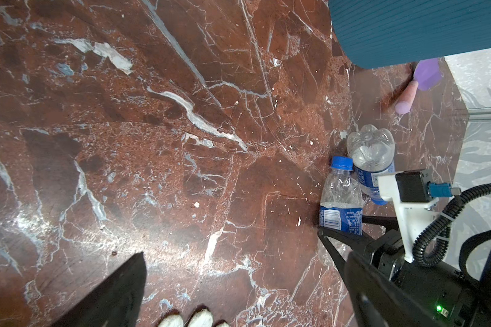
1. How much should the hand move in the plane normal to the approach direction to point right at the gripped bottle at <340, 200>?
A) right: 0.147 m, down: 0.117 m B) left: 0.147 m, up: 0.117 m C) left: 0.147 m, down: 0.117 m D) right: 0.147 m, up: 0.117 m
A
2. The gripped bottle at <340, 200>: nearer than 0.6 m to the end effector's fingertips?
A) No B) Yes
B
